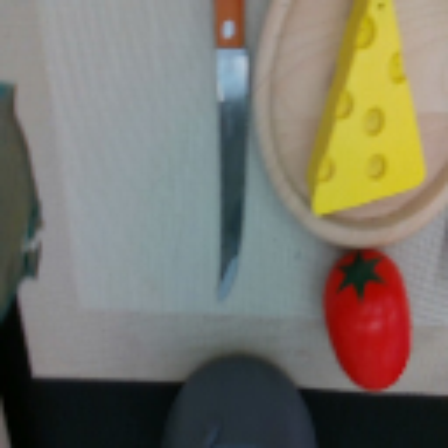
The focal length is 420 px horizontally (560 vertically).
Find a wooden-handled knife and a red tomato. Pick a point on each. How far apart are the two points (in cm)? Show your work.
Wooden-handled knife: at (229, 159), depth ≈ 25.3 cm
Red tomato: at (369, 316), depth ≈ 24.9 cm
Offset in the image plane ≈ 10.7 cm
Depth offset = 25.3 − 24.9 = 0.4 cm
Distance = √(offset in the image plane² + depth offset²) = √(10.7² + 0.4²) = 10.7 cm
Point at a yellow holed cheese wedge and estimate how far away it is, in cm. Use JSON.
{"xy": [369, 113], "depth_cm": 22.2}
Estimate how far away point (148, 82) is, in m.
0.237
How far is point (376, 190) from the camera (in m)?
0.231
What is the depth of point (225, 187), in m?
0.259
